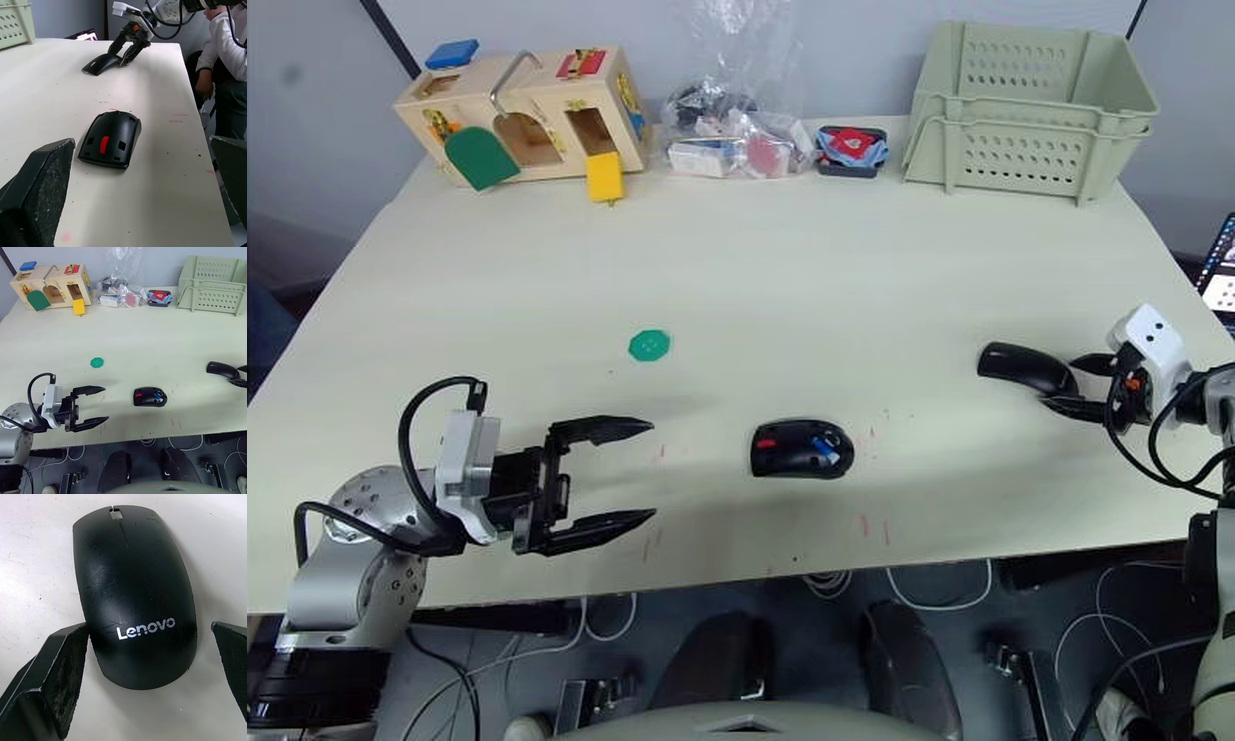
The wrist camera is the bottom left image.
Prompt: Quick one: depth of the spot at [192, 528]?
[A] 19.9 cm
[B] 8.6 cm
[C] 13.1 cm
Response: [C] 13.1 cm

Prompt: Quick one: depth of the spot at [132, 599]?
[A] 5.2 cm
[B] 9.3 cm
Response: [B] 9.3 cm

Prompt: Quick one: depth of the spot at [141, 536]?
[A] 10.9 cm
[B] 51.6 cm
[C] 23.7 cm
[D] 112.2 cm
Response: [A] 10.9 cm

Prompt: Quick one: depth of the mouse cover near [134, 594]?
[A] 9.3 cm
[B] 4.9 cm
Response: [A] 9.3 cm

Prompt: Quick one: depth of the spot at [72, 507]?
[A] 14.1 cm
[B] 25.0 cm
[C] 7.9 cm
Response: [A] 14.1 cm

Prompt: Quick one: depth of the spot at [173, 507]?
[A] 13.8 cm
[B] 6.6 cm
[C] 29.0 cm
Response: [A] 13.8 cm

